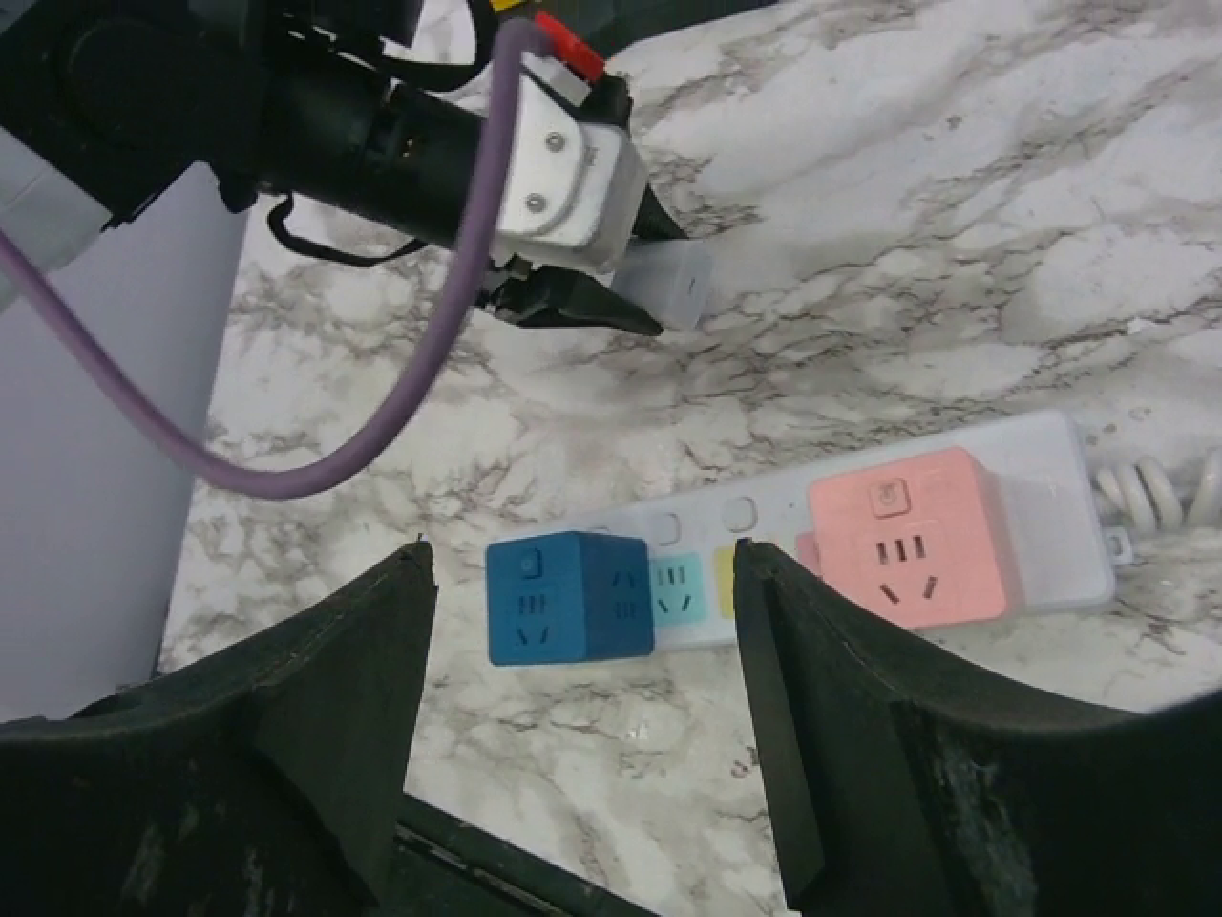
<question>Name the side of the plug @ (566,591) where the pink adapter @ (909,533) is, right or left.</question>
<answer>right</answer>
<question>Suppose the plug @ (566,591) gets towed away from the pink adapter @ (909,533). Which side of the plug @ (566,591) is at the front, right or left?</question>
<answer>left</answer>
